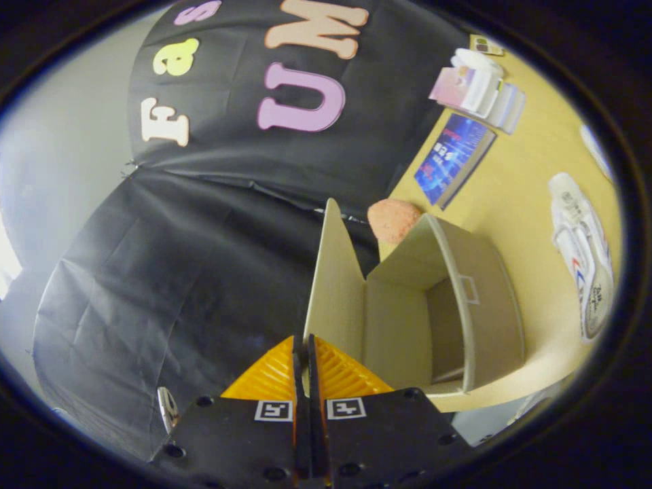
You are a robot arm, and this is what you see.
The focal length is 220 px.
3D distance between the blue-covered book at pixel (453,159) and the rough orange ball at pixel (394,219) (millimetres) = 252
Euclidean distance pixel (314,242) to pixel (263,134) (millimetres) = 541
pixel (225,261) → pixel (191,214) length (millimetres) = 293
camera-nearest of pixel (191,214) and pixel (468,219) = pixel (468,219)
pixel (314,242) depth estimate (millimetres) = 900
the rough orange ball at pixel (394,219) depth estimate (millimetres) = 591
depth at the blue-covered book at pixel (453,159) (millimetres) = 442
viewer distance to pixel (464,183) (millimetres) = 438
